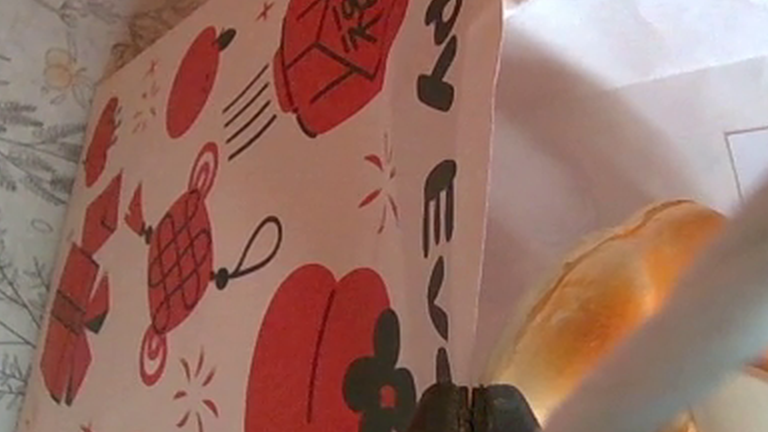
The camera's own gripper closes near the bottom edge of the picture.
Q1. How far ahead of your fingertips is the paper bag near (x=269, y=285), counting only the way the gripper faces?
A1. 0.06 metres.

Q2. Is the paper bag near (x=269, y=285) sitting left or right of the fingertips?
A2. Left.

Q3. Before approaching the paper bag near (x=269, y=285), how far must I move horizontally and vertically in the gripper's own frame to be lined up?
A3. 0.04 metres left, then 0.03 metres down.

